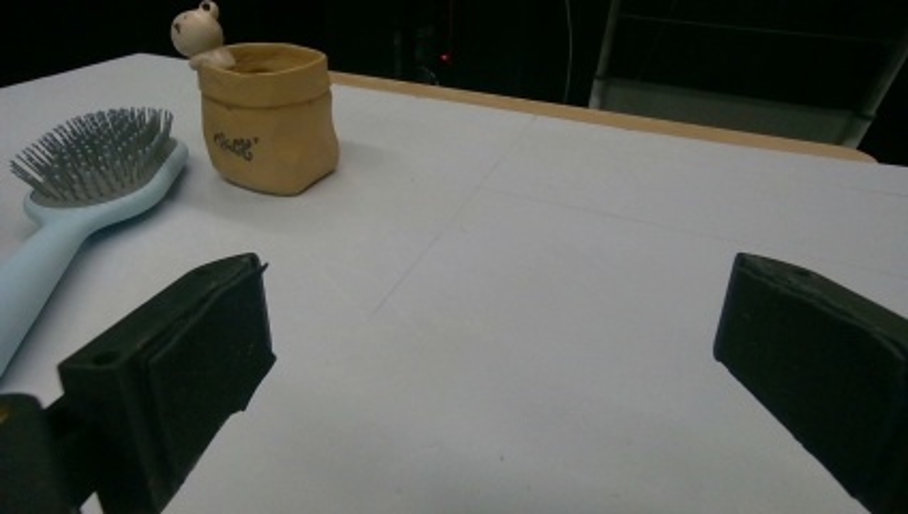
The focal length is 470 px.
[request] Would the light blue hairbrush be cut away before the middle if you cropped the photo bit by bit from its left side?
[reply] yes
[request] Which side of the light blue hairbrush do I nudge, left or right, so it ends up closer to the middle of the image?
[reply] left
